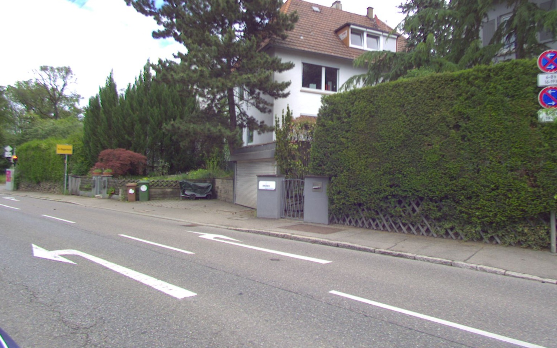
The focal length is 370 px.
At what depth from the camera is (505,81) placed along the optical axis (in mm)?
6999

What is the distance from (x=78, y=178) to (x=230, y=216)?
652 inches

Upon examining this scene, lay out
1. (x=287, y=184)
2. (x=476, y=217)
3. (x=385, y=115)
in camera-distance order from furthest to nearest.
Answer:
(x=287, y=184), (x=385, y=115), (x=476, y=217)

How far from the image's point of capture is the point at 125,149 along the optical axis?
81.9 ft

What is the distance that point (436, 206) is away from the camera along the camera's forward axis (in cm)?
810

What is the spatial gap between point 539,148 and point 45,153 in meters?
29.8

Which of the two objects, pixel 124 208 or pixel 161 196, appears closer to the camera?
pixel 124 208

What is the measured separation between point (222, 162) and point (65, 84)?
67630 mm

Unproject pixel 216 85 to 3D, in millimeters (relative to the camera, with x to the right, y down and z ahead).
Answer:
(-2320, -3257, 13981)

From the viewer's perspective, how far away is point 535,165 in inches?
260

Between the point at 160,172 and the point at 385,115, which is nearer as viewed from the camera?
the point at 385,115

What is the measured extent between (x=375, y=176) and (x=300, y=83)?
1116 centimetres

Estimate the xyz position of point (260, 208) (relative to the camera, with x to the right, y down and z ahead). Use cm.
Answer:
(-59, 111, 1227)

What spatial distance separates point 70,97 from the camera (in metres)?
80.2

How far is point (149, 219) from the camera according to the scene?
12784 mm

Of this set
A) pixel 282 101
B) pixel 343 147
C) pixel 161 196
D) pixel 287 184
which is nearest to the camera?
pixel 343 147

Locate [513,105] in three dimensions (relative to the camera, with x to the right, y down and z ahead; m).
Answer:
(4.51, -1.28, 6.85)

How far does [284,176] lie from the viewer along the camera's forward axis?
39.2ft

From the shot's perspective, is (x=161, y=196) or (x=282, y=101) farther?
(x=161, y=196)

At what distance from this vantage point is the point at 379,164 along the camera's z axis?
8931 mm

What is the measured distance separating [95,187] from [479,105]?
2099 centimetres

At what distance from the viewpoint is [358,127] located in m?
9.29

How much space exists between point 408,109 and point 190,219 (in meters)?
7.97
